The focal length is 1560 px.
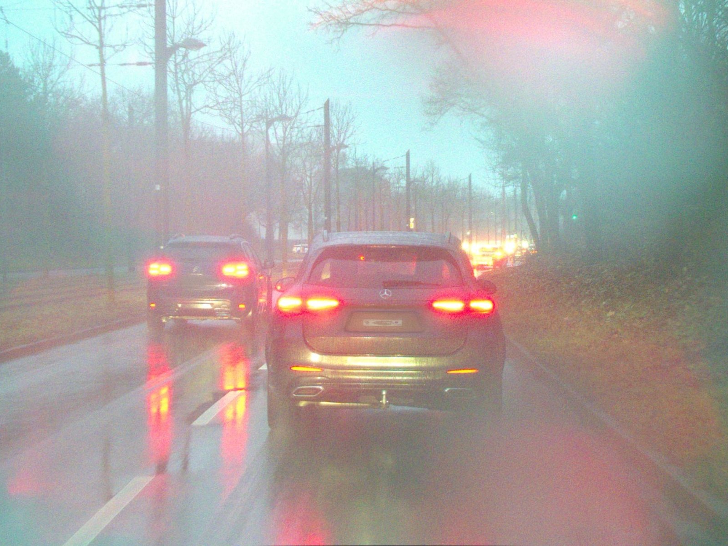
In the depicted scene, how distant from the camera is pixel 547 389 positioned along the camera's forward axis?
11.2 metres

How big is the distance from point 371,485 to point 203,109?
3256 centimetres

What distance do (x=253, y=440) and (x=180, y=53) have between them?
88.8 ft

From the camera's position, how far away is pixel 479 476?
36.6ft

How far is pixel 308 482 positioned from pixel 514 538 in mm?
1518

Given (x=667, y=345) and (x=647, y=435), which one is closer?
(x=647, y=435)

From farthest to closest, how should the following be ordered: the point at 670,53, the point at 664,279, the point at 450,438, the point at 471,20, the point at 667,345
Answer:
the point at 471,20 > the point at 670,53 > the point at 664,279 > the point at 667,345 > the point at 450,438

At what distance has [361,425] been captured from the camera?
11.2 meters

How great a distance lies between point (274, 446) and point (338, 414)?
0.52 meters

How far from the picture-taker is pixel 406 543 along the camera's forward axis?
1107cm

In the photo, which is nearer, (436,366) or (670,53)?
(436,366)

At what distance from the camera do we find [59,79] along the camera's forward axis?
6264cm

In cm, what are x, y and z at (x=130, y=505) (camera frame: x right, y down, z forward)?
(-137, 135, 914)

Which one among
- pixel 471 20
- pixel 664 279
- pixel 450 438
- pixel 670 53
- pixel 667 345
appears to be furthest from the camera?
pixel 471 20

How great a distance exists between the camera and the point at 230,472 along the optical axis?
440 inches

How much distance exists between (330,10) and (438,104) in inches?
1049

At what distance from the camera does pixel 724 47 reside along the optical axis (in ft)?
112

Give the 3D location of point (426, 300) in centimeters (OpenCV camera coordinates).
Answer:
(45, 20, 1126)

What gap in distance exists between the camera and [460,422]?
11.2 meters

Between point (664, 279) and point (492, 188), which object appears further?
point (664, 279)

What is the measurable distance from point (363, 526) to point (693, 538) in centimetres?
344

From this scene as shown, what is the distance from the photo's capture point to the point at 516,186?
438 inches

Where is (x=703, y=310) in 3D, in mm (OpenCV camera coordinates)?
(4388, 478, 20098)
